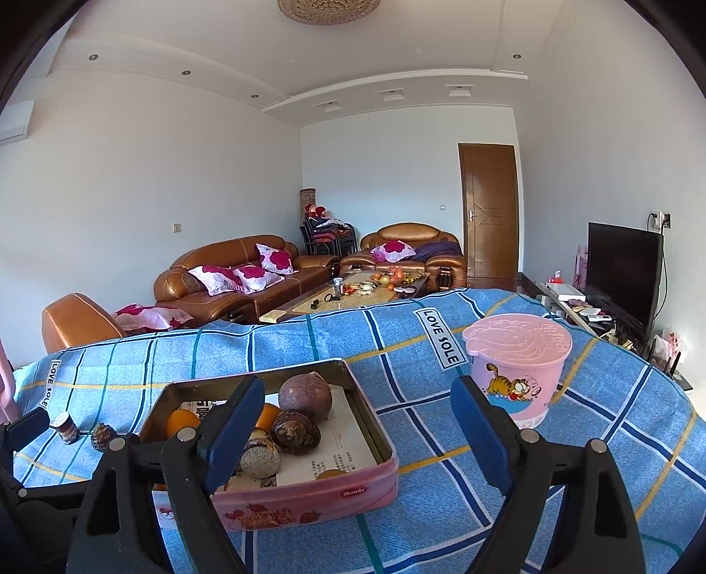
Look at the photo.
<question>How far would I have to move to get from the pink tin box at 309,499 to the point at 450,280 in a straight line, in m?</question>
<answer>3.10 metres.</answer>
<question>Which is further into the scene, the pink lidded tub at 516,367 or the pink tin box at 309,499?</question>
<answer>The pink lidded tub.</answer>
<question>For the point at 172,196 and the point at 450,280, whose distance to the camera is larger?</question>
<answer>The point at 450,280.</answer>
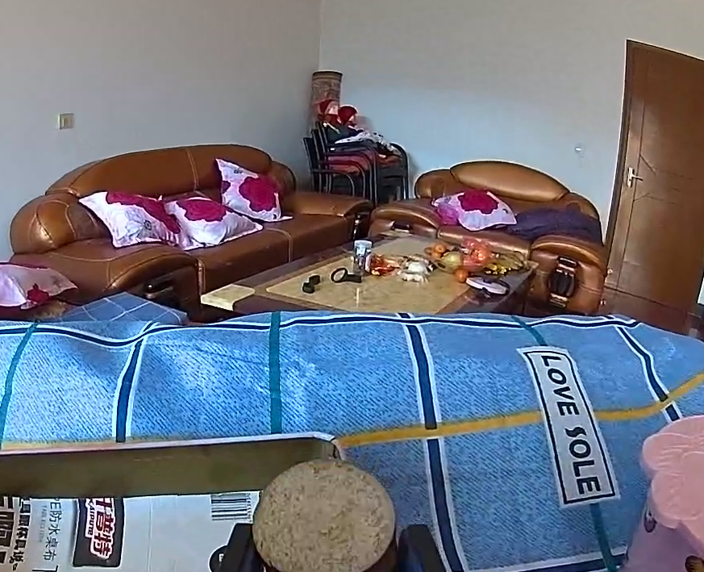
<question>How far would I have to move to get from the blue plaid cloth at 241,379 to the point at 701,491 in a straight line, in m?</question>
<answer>0.21 metres.</answer>
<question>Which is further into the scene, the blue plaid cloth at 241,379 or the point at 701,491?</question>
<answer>The blue plaid cloth at 241,379.</answer>
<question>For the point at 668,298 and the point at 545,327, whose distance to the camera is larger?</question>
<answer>The point at 668,298.</answer>
